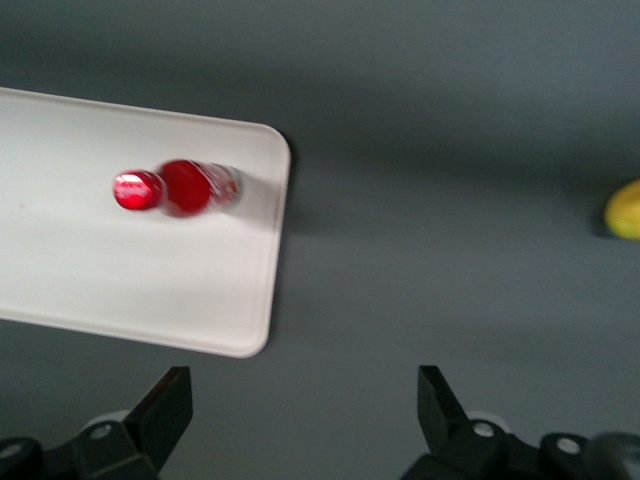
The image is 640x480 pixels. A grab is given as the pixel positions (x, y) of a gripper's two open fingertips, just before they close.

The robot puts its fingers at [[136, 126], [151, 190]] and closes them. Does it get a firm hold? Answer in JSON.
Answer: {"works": false, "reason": "finger_hits_object"}

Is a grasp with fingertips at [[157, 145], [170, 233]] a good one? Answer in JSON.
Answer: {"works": true}

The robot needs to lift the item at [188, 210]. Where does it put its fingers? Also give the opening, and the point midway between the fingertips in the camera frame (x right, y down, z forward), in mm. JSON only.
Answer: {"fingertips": [[163, 156], [166, 223]], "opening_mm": 50, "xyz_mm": [-120, -38, 289]}

